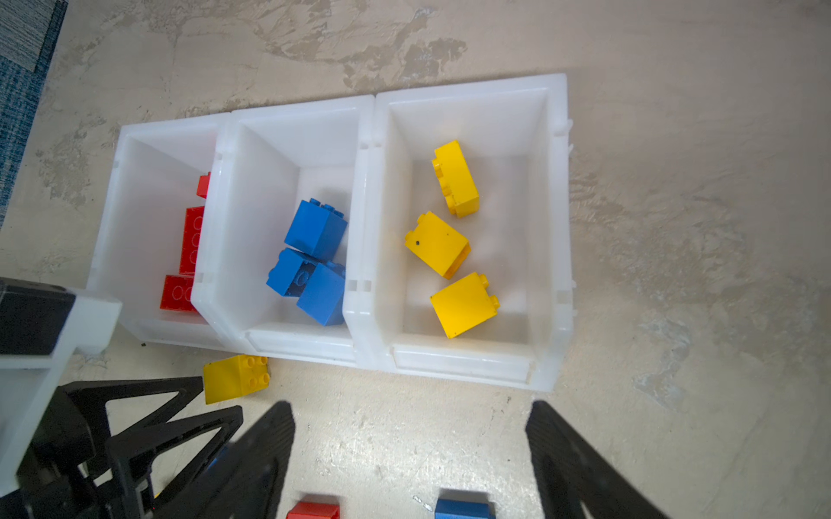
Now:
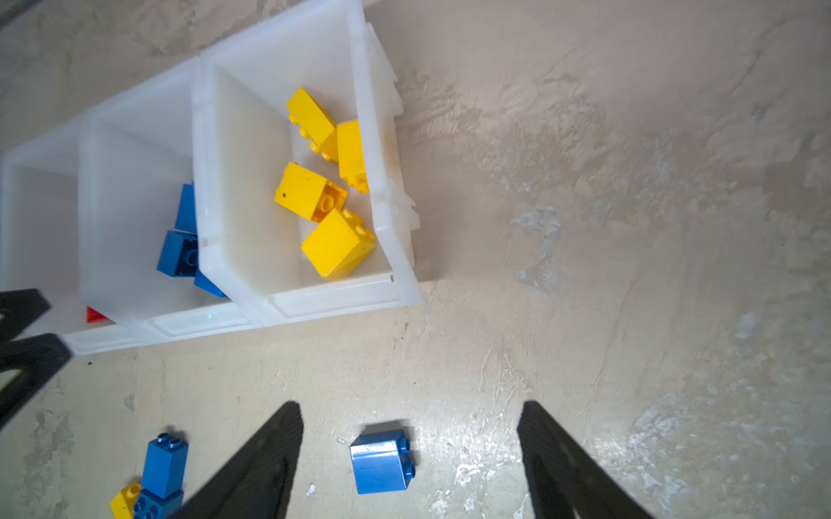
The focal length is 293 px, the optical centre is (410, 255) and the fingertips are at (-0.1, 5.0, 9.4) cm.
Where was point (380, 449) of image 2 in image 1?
out of view
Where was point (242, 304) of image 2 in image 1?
[361, 346]
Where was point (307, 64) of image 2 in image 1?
[473, 124]
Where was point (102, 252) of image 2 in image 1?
[224, 258]
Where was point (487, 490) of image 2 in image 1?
out of view
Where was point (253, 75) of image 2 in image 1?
[417, 123]
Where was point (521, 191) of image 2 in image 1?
[653, 298]
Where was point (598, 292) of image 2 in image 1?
[721, 420]
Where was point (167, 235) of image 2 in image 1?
[283, 252]
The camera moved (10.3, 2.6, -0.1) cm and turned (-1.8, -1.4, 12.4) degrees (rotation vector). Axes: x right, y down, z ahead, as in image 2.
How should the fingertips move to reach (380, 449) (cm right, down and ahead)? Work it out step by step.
In image 1: out of view, so can't triangulate
Depth by eye ≈ 20.7 cm
Right of the camera ≈ -2.1 cm
Down from the camera ≈ 12.9 cm
From the fingertips = (right, down, depth) − fingertips = (-2.1, 12.9, 20.7) − (-0.1, 5.0, 9.4) = (-2.0, 7.9, 11.3) cm
Between the fingers? no
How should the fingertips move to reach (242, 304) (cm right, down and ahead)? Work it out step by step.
In image 1: (361, 346)
Lens distortion: small
Corrected for the turn = (361, 346) rotated by (1.8, 1.4, -12.4) degrees = (388, 343)
Disparity in x = 388 − 242 = 146 px
Pixels from centre = 388 − 410 = -22 px
Depth = (focal length × move right − pixels from centre × move ahead) ÷ disparity = (293 × 10.3 − (-22) × (-0.1)) ÷ 146 = (3017.9 − 2.2) ÷ 146 = 3015.7 ÷ 146 = 20.7 cm
Right of the camera ≈ -11.9 cm
Down from the camera ≈ 3.3 cm
From the fingertips = (right, down, depth) − fingertips = (-11.9, 3.3, 20.7) − (-0.1, 5.0, 9.4) = (-11.8, -1.7, 11.3) cm
Between the fingers? no
